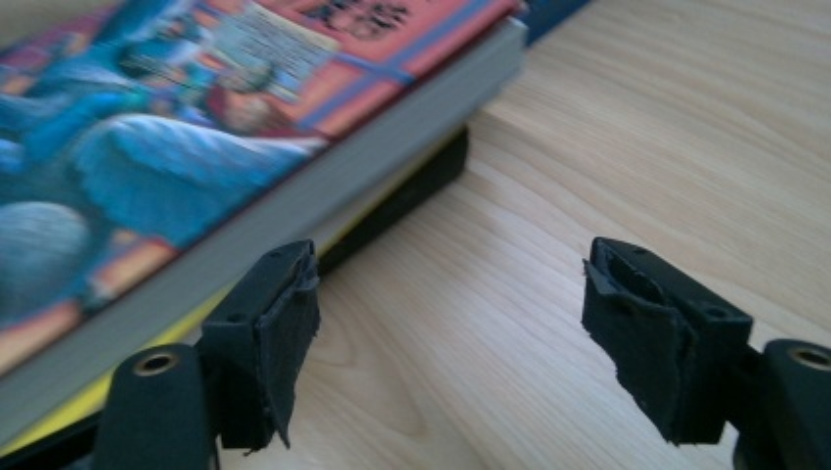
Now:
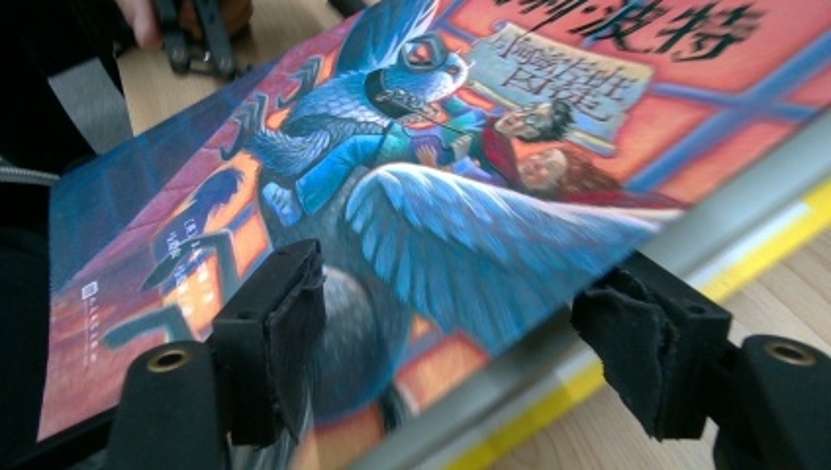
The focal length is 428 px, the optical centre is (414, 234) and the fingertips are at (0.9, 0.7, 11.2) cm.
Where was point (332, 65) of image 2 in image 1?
[87, 40]
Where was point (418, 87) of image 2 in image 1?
[163, 53]
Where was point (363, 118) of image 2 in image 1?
[105, 80]
